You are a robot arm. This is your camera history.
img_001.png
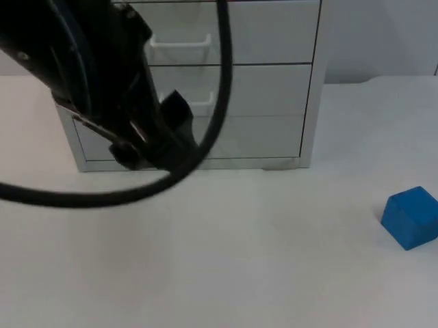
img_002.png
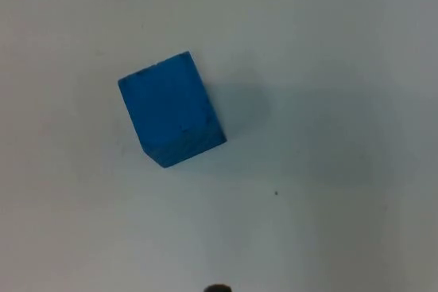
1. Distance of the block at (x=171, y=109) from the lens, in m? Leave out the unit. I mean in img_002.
0.296
